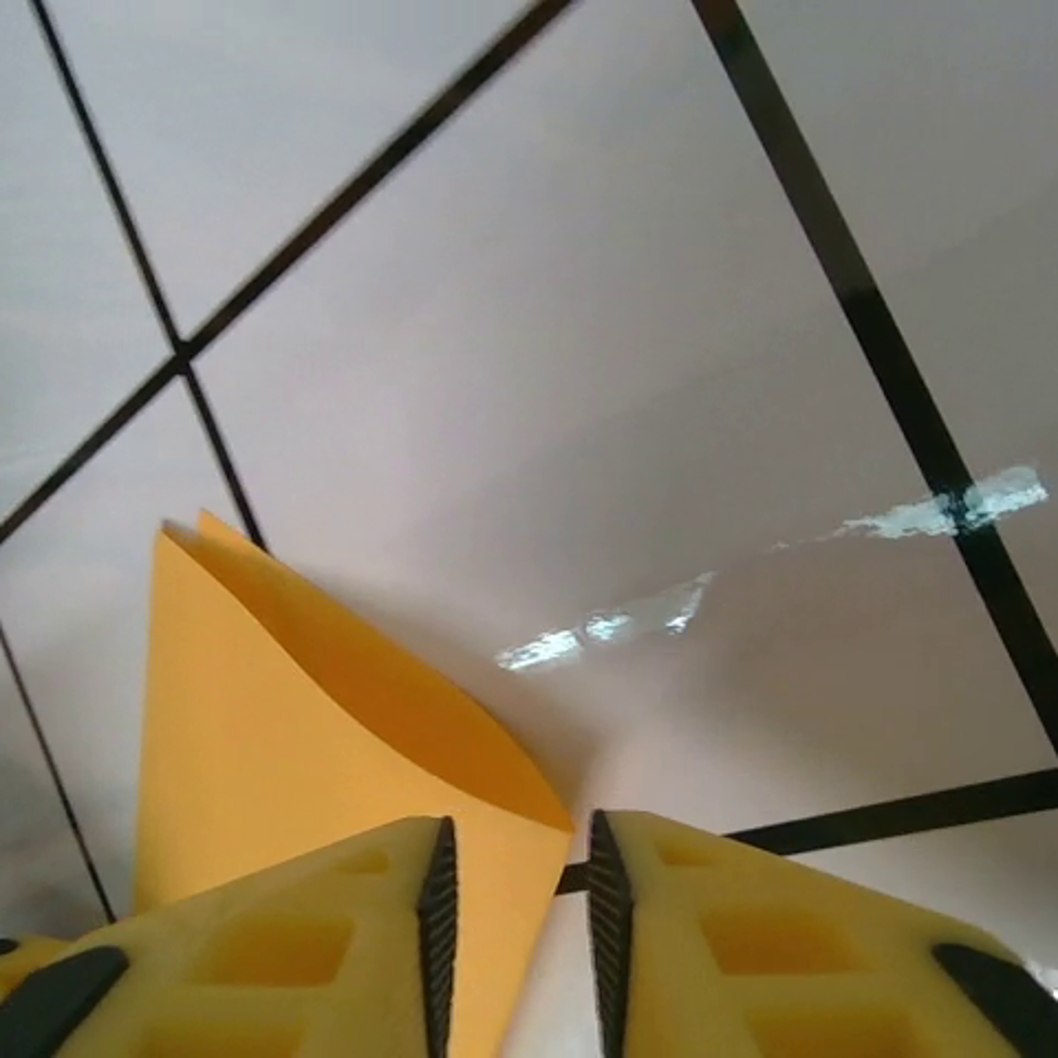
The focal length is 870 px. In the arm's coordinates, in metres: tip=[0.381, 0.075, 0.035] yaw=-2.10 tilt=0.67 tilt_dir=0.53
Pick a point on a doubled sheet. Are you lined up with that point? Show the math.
Doubled sheet: at (287, 706)
Where the gripper would land if it went straight down: (632, 777)
Error right in the image ≈ -0.065 m
Error up in the image ≈ -0.002 m
Image right, in the arm's axes = (cos(yaw), sin(yaw)) = (cos(-2.10), sin(-2.10)) = (-0.505, -0.863)
Image up, in the arm's axes = (-sin(yaw), cos(yaw)) = (0.863, -0.505)
Move = error right × image right + error up × image up = -0.065 × (-0.505, -0.863) + (-0.002) × (0.863, -0.505) = (0.031, 0.057) m
New position = tip + move = (0.381, 0.075) + (0.031, 0.057) = (0.412, 0.132) m
Length of the move = √(0.031² + 0.057²) = 0.065 m
Lined up (within 0.02 m)? 0.065 ≥ 0.02, so no
